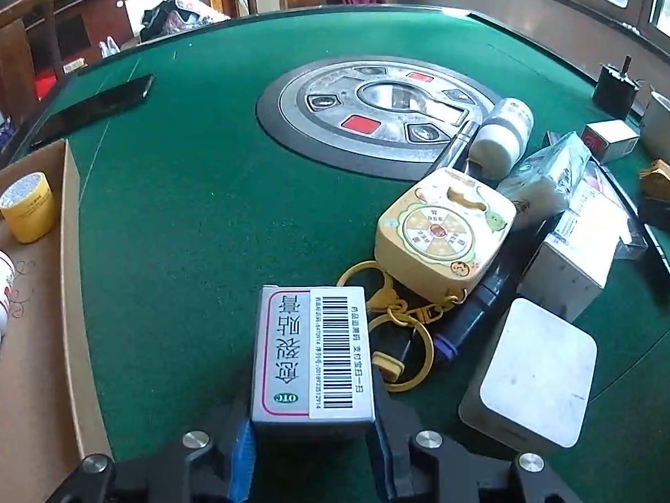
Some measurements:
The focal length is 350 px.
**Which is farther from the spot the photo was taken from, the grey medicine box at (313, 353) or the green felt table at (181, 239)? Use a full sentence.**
In this photo, of the grey medicine box at (313, 353) and the green felt table, the more distant one is the green felt table.

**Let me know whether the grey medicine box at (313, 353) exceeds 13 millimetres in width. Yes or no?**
Yes.

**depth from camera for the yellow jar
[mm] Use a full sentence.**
The range from the camera to the yellow jar is 163 millimetres.

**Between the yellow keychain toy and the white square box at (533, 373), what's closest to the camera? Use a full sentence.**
Out of the yellow keychain toy and the white square box at (533, 373), closest to the camera is the white square box.

